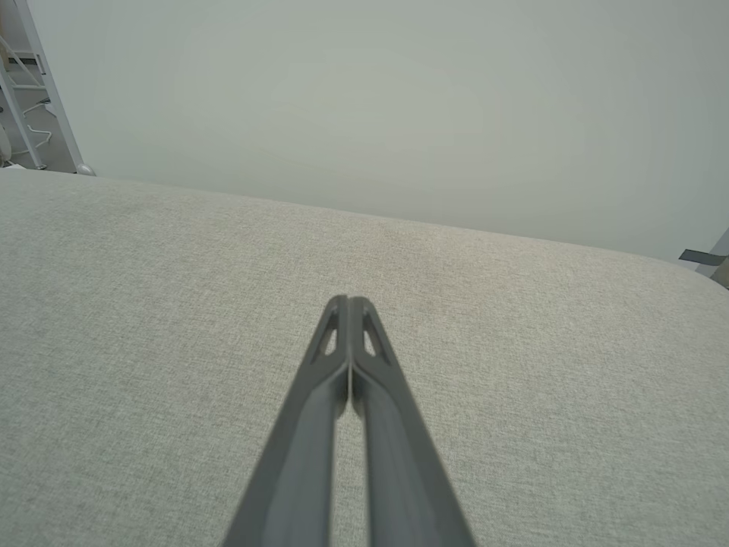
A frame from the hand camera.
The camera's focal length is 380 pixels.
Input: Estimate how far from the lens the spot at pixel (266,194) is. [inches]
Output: 25.6 in.
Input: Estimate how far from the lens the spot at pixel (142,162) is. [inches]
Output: 26.0 in.
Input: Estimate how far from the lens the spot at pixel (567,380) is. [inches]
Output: 10.5 in.
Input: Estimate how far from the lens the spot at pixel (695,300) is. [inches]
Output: 14.8 in.
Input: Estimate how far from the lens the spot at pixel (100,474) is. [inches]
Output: 6.9 in.
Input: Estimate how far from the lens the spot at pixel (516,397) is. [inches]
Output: 9.8 in.
